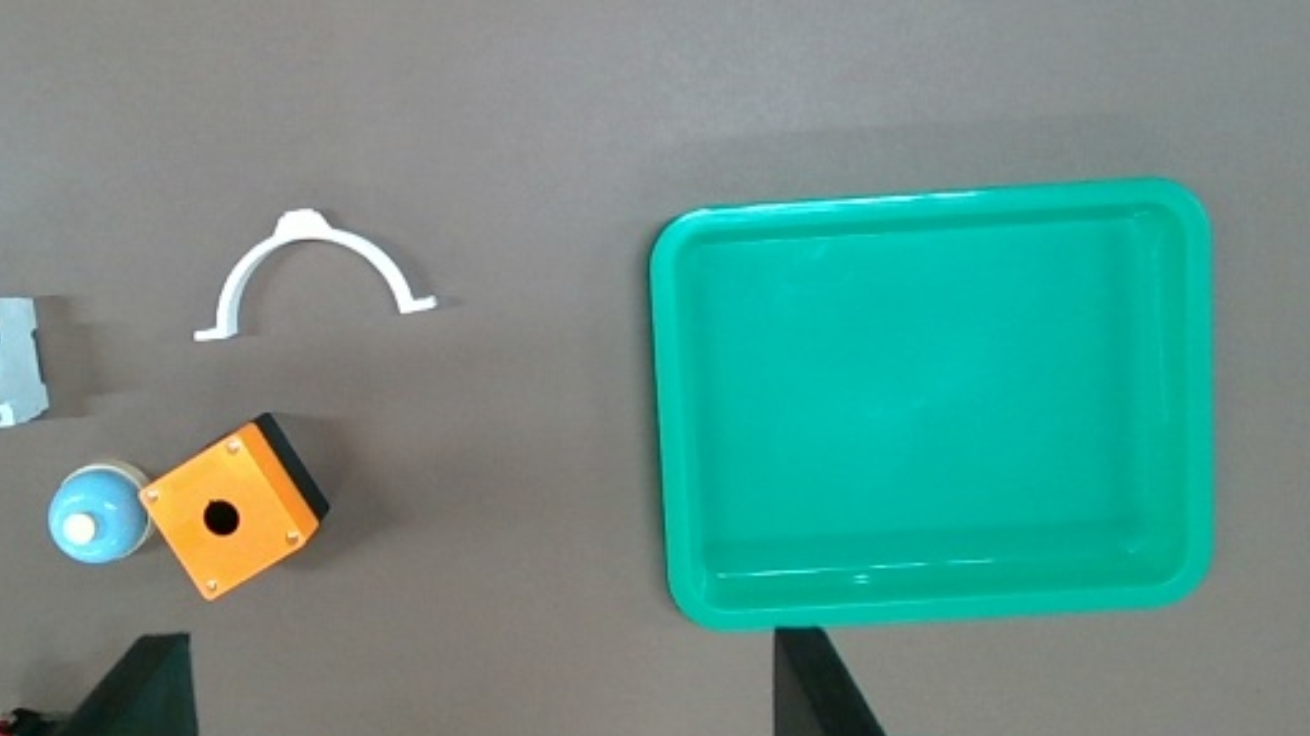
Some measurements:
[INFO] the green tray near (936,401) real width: 32.6 centimeters
